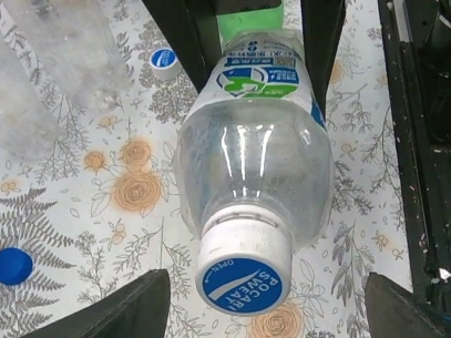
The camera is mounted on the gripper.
The camera sees the blue cap near (x=10, y=265) at a depth of 35.3cm.
Counting only the direction the gripper points, the bottle cap near (x=165, y=64) is ahead of the jaw tips by 32.1cm.
Distance from the fingertips to the white cap near (x=244, y=264): 2.5cm.
Centering the tool tip on the bottle cap near (x=165, y=64) calls for a sideways translation of 10.7cm to the left.
To be in line with the blue cap near (x=10, y=265), the fingertips should slide 21.4cm to the left.
